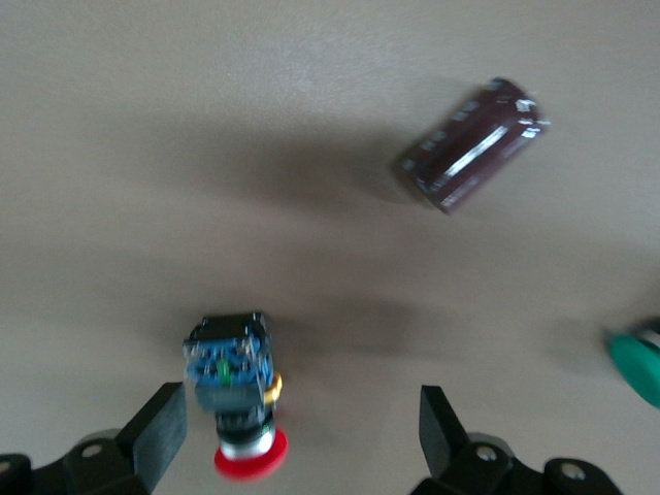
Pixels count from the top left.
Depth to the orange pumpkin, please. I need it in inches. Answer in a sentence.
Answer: I can't tell, because I don't see any orange pumpkin.
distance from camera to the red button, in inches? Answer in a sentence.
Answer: The distance between the lens and the red button is 7.5 in.
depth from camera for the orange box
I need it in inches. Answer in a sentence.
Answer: I don't see an orange box.
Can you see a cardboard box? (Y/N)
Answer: N.
